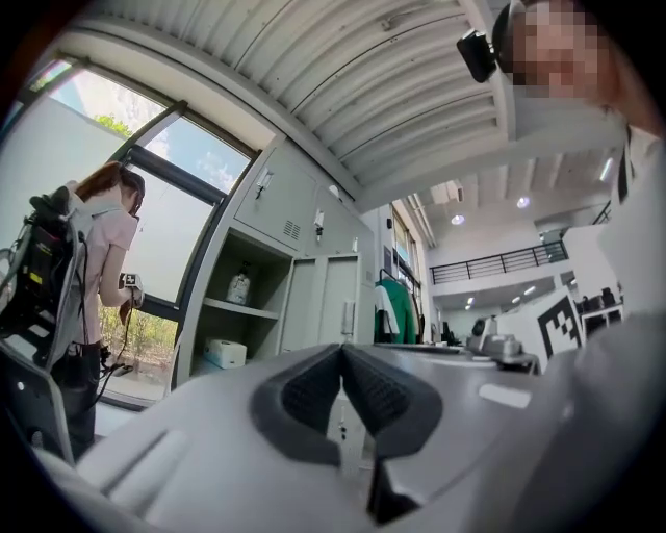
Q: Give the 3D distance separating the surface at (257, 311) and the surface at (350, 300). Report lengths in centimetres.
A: 30.9 cm
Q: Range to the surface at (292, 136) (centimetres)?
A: 119.7 cm
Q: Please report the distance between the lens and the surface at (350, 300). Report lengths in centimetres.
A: 43.5 cm
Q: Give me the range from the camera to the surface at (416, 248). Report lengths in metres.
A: 3.853 m
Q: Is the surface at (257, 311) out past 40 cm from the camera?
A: yes
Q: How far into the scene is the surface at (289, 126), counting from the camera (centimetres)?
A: 109.7 cm
